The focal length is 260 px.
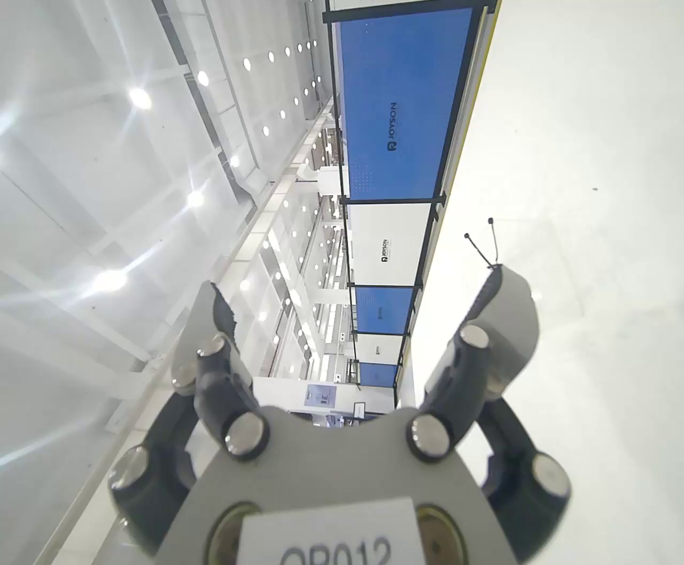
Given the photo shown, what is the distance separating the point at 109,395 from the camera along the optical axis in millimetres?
3959

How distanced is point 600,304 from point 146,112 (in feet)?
18.764

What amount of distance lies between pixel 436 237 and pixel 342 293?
5.120m

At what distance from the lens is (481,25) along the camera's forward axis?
160.3cm

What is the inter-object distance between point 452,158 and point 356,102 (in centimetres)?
98.5

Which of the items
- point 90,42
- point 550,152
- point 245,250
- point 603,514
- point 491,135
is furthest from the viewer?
point 245,250

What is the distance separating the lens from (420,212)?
2667mm

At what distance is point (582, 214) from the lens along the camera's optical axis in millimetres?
179

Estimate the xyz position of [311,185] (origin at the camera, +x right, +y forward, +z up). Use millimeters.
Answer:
(-1166, 8281, 2915)

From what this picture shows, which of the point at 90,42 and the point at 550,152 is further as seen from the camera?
the point at 90,42

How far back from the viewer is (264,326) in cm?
722.2

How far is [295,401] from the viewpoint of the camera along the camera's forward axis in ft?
18.632

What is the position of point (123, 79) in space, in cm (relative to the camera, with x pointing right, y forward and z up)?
(-323.6, 342.3, 275.0)

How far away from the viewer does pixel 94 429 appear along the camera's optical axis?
12.376 feet

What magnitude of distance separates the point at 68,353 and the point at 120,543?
289.4 cm

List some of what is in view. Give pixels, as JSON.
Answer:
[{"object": "white paper label", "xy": [332, 528]}]

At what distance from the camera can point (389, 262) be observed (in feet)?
10.647

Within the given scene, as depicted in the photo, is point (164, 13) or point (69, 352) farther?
point (164, 13)
